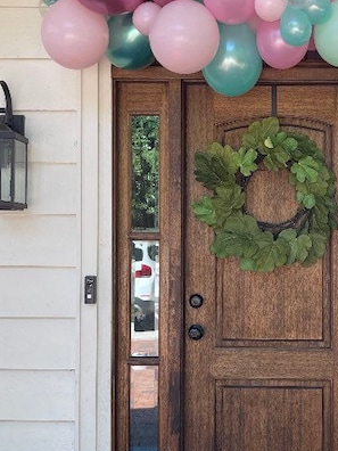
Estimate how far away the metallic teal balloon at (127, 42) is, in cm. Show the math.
Edge pixels: (129, 13), (129, 70)
Real size ≈ 19.1 cm
Size in pixels = 70 − 13 = 57 px
Focal length ≈ 700 px
Depth = focal length × real size / size in pixels = 700 × 19.1 / 57 = 234.6 cm
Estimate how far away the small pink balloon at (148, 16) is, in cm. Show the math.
Edge pixels: (154, 2), (140, 33)
Real size ≈ 11.1 cm
Size in pixels = √((154 − 140)² + (33 − 2)²) = 34 px
Depth = focal length × real size / size in pixels = 700 × 11.1 / 34 = 228.5 cm
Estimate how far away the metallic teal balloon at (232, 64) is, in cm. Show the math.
Edge pixels: (232, 24), (232, 97)
Real size ≈ 24.3 cm
Size in pixels = 97 − 24 = 73 px
Depth = focal length × real size / size in pixels = 700 × 24.3 / 73 = 233.0 cm
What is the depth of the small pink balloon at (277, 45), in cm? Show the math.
Edge pixels: (256, 44), (308, 44)
Real size ≈ 17.4 cm
Size in pixels = 308 − 256 = 52 px
Depth = focal length × real size / size in pixels = 700 × 17.4 / 52 = 234.2 cm
